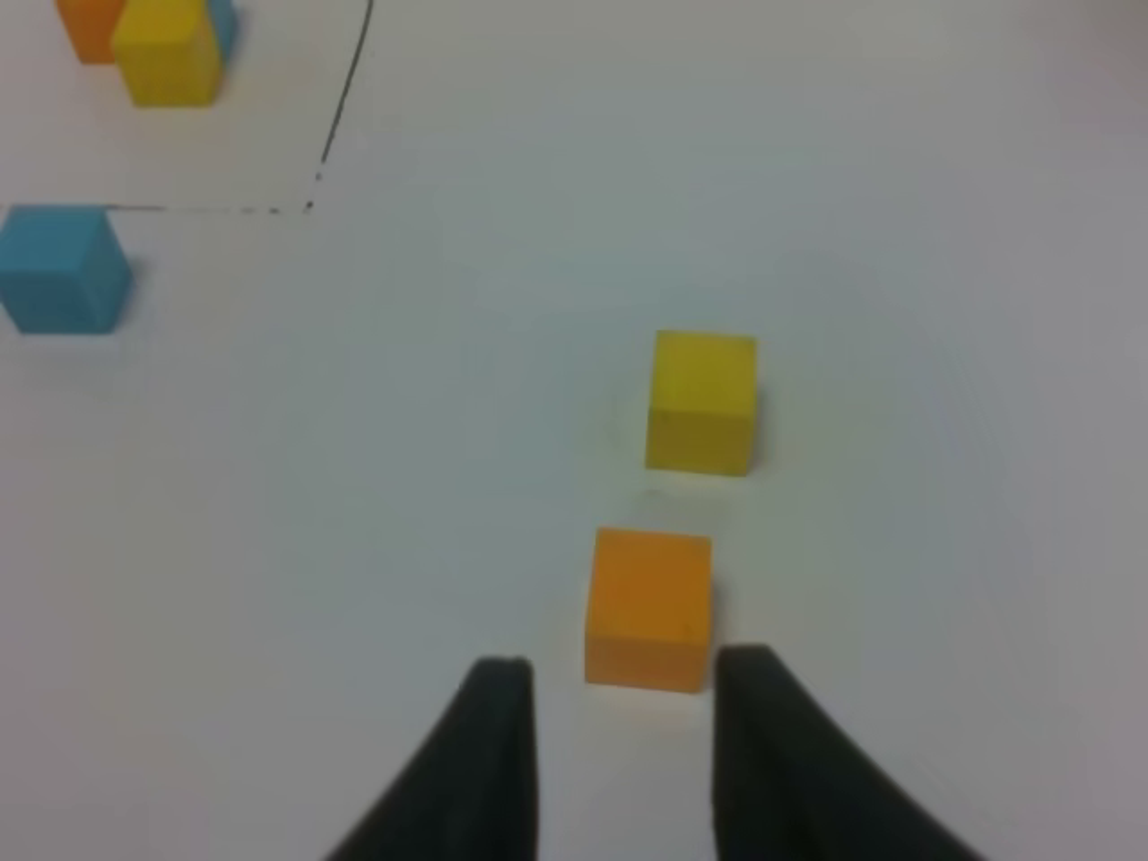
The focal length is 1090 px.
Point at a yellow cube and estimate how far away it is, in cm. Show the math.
Position in the image: (704, 402)
Opposite edges: (697, 473), (710, 332)
Size in the image = √((710 - 697)² + (473 - 332)²) = 142 px
Real size ≈ 5.6 cm
Depth = focal length × real size / size in the image = 1090 × 5.6 / 142 = 43.0 cm
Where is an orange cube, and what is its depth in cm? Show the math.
Position in the image: (648, 607)
Opposite edges: (643, 687), (656, 533)
Size in the image = √((656 - 643)² + (687 - 533)²) = 155 px
Real size ≈ 5.3 cm
Depth = focal length × real size / size in the image = 1090 × 5.3 / 155 = 37.3 cm
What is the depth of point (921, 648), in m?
0.393
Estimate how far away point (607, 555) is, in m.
0.375
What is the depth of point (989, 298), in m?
0.501
